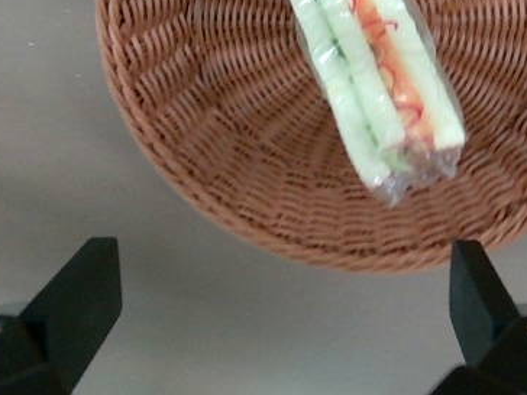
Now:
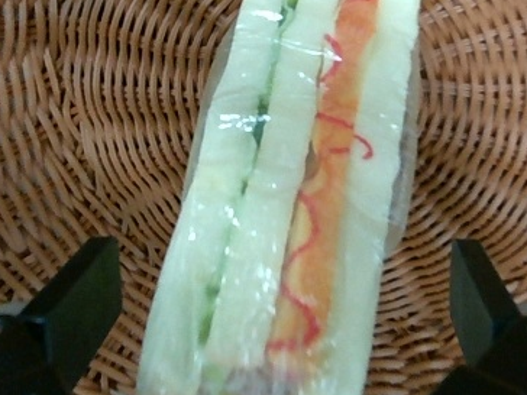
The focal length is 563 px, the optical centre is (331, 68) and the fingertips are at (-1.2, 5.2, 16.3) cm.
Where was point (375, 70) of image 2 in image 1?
out of view
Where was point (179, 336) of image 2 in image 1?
[365, 149]
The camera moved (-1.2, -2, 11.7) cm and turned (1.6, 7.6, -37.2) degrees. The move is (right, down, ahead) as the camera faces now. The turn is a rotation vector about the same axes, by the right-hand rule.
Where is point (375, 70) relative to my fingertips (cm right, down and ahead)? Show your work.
In image 1: out of view, so can't triangulate
Depth ≈ 14.7 cm
Right of the camera = (x - centre x) * depth / focal length = (375 - 331) * 14.7 / 563 = 1.1 cm
Down from the camera = (y - centre y) * depth / focal length = (70 - 68) * 14.7 / 563 = 0.1 cm
Offset = (right, down, depth) - fingertips = (1.1, 0.1, 14.7) - (-1.2, 5.2, 16.3) = (2.3, -5.1, -1.6) cm
Between the fingers? no
